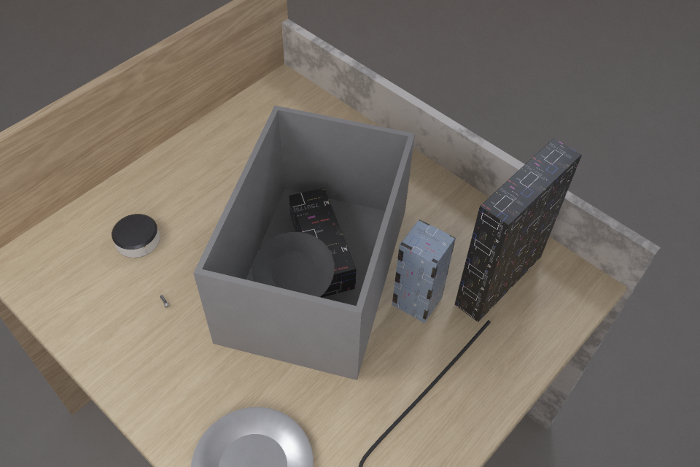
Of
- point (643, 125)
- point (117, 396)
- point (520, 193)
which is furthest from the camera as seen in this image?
point (643, 125)

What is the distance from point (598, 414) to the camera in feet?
6.20

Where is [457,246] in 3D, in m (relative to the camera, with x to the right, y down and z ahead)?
(0.208, 0.025, 1.380)

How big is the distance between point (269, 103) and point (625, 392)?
1.22 m

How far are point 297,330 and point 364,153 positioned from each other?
37.2 centimetres

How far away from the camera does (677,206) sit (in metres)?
2.33

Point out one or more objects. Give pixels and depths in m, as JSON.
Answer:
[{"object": "box", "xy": [422, 270], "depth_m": 1.161}]

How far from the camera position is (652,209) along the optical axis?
2320 mm

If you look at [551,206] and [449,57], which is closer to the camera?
[551,206]

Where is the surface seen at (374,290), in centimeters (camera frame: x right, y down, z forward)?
(4.0, 9.3, 115.4)

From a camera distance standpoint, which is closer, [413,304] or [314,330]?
[314,330]

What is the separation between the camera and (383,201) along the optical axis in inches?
55.34

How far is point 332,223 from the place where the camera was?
4.335 ft

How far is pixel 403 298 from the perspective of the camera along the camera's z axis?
4.119 ft

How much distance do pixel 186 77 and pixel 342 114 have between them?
34.8 centimetres

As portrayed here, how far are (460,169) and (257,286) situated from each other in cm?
59.0

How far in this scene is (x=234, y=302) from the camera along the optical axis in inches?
43.50

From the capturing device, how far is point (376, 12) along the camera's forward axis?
2.93 m
